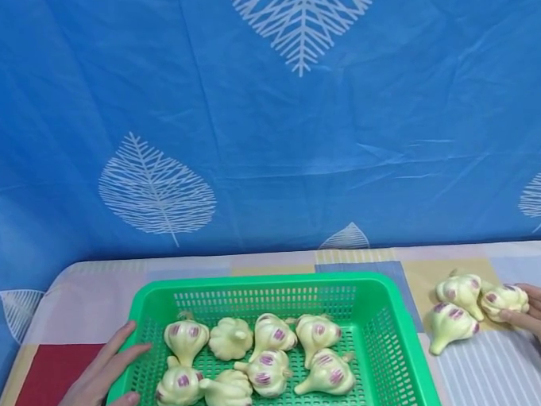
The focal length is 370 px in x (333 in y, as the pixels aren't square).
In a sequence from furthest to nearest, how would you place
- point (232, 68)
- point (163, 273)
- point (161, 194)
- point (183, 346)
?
point (163, 273), point (161, 194), point (183, 346), point (232, 68)

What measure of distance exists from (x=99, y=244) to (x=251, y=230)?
0.889ft

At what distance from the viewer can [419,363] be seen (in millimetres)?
406

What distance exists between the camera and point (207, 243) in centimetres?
64.7

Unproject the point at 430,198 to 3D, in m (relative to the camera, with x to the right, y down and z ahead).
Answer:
(0.246, -0.008, 0.589)

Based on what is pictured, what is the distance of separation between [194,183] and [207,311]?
20.6 cm

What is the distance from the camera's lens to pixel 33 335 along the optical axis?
544 millimetres

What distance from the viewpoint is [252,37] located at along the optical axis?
0.370 metres

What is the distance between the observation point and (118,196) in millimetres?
536

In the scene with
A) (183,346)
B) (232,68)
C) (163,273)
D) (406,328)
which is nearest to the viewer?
(232,68)

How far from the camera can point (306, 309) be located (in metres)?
0.548

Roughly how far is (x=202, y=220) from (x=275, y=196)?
0.131 metres

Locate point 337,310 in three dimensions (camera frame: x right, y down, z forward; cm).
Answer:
(10.0, 17.8, 54.9)

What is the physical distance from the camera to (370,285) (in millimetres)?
492

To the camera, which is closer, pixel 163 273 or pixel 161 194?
pixel 161 194

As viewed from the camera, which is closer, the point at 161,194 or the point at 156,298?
the point at 156,298

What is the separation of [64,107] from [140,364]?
34.3 centimetres

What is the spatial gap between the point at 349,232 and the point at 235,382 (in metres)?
0.334

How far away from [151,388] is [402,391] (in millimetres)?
300

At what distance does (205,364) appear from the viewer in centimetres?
50.1

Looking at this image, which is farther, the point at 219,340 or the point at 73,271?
the point at 73,271

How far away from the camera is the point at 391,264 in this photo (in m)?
0.630

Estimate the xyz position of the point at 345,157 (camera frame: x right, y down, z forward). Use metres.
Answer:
(0.099, -0.066, 0.509)
